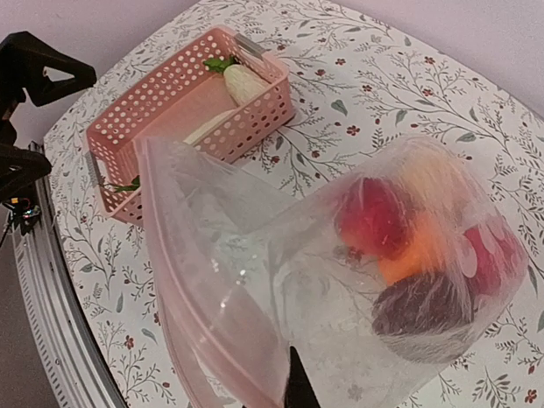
When pixel (31, 267) and pixel (97, 170) are compared by camera distance, the farther is pixel (31, 267).
Ranking pixel (68, 53) and pixel (226, 118) by depth, the farther comes out as pixel (68, 53).
Pixel (303, 38) appears at a camera distance of 479 mm.
The z-distance from the camera to pixel (358, 108) is 388 mm.
